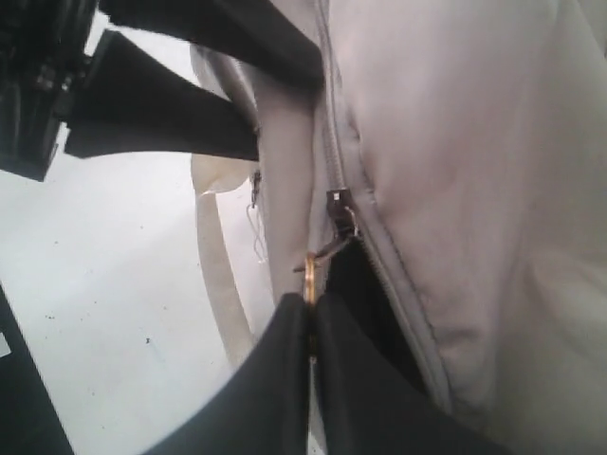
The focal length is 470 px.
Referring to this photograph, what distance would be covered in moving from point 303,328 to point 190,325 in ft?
0.753

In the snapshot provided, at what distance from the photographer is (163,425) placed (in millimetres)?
297

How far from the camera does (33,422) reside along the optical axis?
30.8 centimetres

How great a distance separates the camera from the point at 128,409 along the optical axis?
302 millimetres

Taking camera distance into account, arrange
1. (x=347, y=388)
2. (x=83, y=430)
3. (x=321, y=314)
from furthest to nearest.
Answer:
(x=83, y=430) → (x=321, y=314) → (x=347, y=388)

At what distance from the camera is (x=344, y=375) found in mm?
79

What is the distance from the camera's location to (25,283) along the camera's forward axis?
33.5 centimetres

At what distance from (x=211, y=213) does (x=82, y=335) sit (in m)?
0.119

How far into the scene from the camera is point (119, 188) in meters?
0.344

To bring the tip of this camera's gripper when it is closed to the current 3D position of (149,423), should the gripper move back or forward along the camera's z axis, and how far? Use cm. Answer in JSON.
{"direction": "forward", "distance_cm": 17.8}

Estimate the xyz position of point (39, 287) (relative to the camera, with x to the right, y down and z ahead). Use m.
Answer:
(-0.186, 0.056, 0.333)

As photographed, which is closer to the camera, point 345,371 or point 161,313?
point 345,371

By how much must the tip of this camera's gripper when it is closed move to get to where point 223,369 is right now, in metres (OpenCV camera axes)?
(-0.053, 0.070, 0.181)

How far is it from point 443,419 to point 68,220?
337mm

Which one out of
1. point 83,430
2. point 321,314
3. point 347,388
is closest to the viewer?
point 347,388

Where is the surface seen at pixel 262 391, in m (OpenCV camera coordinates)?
(-0.007, 0.030, 0.076)

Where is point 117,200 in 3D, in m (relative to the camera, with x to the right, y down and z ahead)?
(-0.135, -0.005, 0.342)

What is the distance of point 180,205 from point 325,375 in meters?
0.265

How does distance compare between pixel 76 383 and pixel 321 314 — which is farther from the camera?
pixel 76 383

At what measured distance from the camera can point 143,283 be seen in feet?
1.057

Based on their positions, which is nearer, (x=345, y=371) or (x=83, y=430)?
(x=345, y=371)

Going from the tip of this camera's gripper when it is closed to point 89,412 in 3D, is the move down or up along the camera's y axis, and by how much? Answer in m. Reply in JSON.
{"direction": "down", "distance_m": 0.099}

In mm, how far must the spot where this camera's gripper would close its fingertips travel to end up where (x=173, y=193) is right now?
240

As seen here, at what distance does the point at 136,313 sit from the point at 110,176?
0.338ft

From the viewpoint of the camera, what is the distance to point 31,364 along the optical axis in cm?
31.9

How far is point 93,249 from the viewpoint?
33.4 centimetres

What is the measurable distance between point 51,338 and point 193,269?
10.8 centimetres
